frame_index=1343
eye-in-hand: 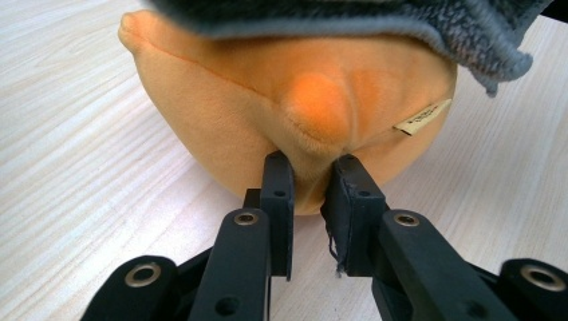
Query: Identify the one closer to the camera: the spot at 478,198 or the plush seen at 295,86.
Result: plush seen at 295,86
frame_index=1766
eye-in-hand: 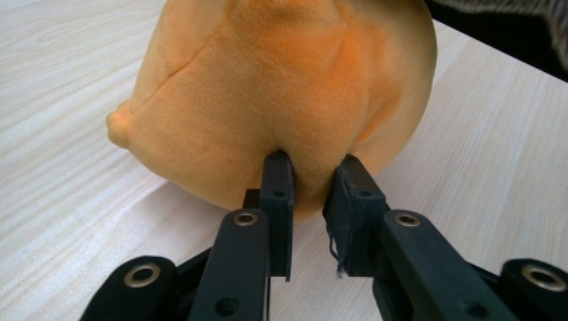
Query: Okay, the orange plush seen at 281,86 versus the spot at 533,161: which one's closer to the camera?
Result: orange plush seen at 281,86
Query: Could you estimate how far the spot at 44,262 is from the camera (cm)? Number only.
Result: 12.9
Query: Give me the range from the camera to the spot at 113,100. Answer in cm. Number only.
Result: 18.9
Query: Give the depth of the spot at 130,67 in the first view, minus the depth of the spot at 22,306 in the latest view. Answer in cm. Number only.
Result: 10.3
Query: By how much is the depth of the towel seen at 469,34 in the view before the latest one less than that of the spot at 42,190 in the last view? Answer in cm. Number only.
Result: 5.4
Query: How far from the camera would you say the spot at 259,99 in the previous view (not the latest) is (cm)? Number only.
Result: 10.3
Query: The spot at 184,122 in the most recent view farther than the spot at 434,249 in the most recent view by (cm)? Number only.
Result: 5.1
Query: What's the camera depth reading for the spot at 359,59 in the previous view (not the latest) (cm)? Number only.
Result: 9.5
